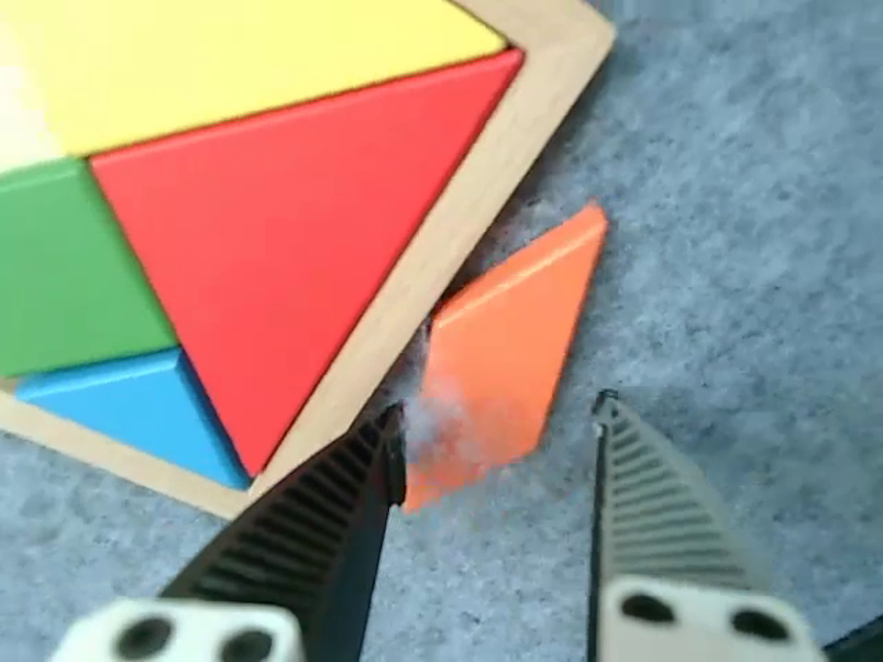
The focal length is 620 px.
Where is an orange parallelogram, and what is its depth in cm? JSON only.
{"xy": [509, 338], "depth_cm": 11.2}
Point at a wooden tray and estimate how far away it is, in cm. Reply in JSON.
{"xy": [518, 131], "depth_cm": 9.6}
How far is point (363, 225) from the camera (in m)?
0.103
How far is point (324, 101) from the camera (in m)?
0.094
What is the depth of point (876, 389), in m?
0.125
